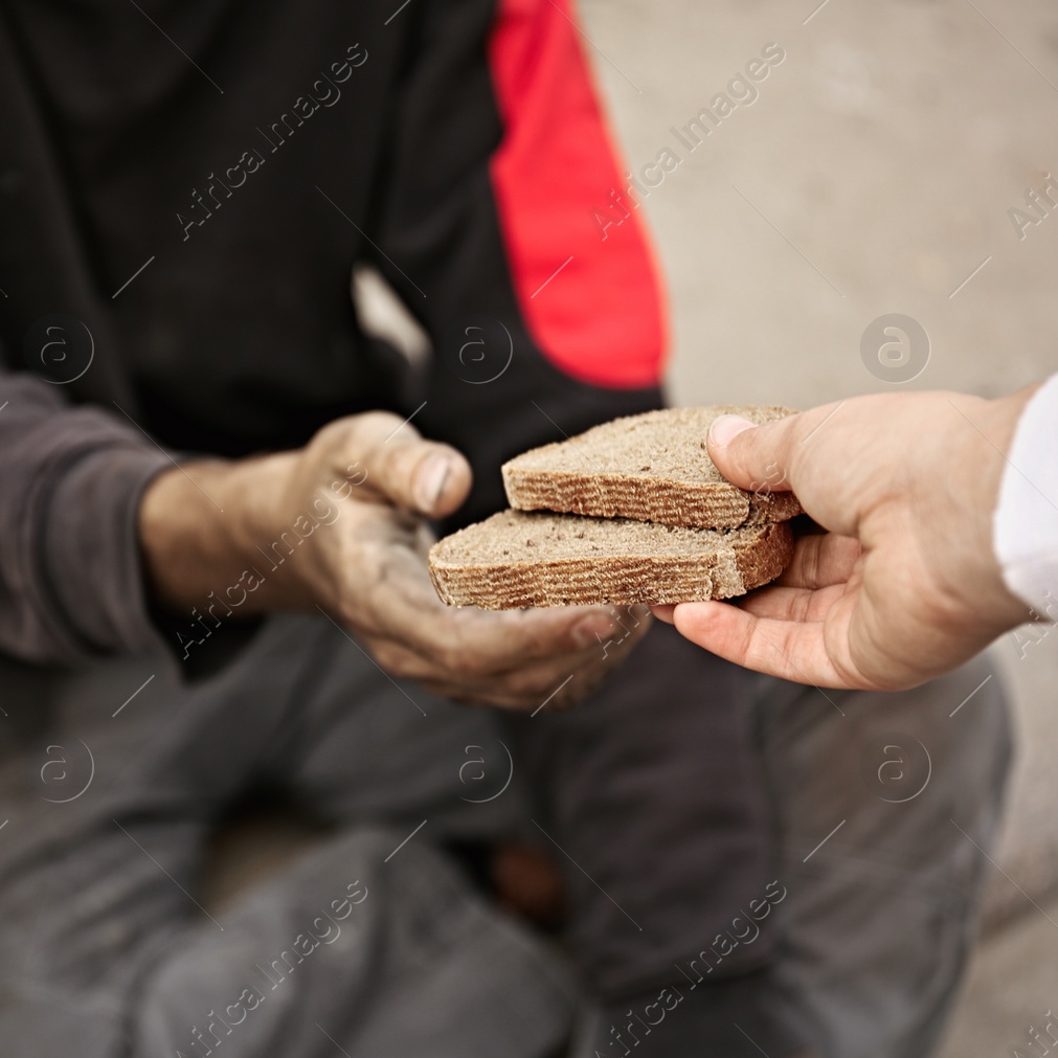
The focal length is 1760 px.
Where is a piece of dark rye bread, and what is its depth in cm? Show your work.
Location: (602, 560)
Edge pixels: (431, 563), (789, 560)
Apparent span = √((789 - 431)² + (563 - 560)²) = 358 px
Physical span ≈ 11.5 cm
Depth = focal length · physical span / apparent span = 1760 · 11.5 / 358 = 56.5 cm
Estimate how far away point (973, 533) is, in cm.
47.8
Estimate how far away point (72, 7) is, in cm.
76.4
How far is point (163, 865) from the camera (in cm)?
79.6
